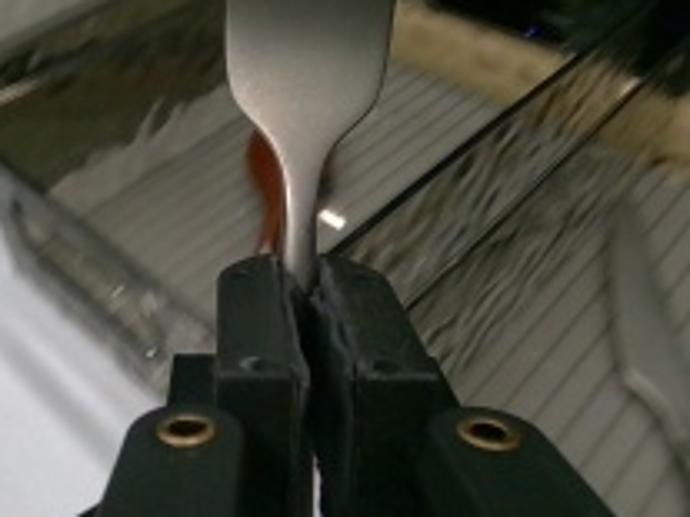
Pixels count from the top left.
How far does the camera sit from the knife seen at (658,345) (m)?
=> 0.286 m
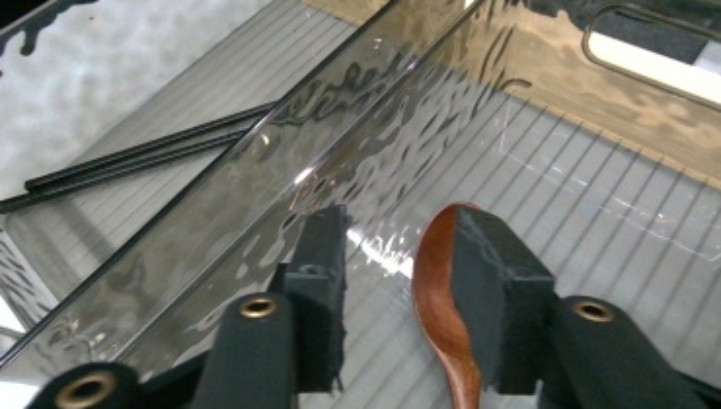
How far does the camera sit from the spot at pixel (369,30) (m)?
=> 0.168 m
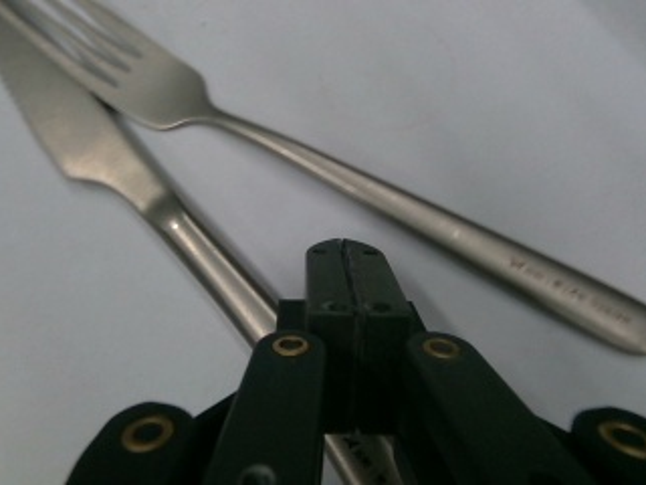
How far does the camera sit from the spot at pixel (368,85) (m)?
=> 0.128 m
